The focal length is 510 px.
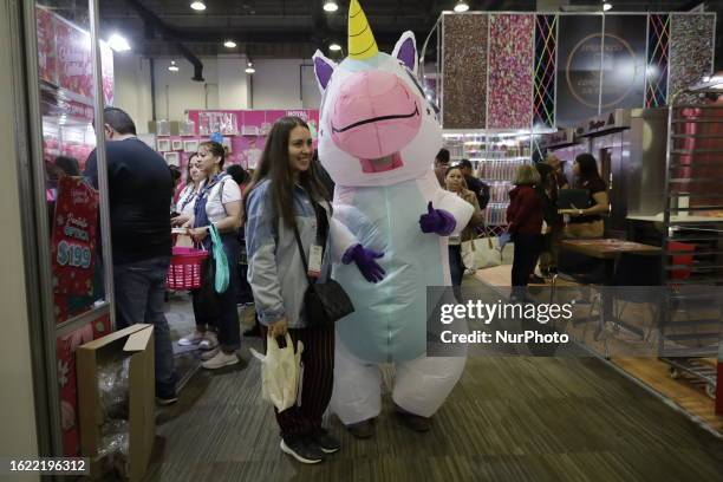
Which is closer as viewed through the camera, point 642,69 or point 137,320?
point 137,320

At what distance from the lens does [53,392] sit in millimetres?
1889

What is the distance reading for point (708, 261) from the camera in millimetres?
3828

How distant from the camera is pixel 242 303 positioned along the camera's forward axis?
5383 mm

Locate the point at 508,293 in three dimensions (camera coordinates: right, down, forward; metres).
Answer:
(1.56, 0.56, 5.41)

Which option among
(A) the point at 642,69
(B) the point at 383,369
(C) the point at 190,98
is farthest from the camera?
(C) the point at 190,98

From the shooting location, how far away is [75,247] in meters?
2.09

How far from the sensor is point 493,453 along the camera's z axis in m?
2.38

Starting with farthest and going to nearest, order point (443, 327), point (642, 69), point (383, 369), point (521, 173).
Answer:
point (642, 69) > point (521, 173) > point (383, 369) > point (443, 327)

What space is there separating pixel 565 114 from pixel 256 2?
23.8 feet

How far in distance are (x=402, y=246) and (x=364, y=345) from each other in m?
0.50

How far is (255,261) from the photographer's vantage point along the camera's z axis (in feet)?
6.81

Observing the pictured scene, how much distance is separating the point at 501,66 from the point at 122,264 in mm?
6624

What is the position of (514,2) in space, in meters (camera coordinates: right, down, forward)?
(3.11, -4.83, 10.38)

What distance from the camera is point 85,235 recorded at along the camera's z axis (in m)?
2.16

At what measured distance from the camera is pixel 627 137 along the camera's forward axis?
683 cm

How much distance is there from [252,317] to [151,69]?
1124cm

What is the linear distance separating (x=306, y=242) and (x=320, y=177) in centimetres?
44

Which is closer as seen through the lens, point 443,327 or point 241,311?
point 443,327

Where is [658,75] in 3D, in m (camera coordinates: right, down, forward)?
(4.60, -2.57, 7.92)

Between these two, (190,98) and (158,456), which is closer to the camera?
(158,456)

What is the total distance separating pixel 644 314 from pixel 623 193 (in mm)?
3095

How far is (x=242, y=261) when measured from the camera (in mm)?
4691
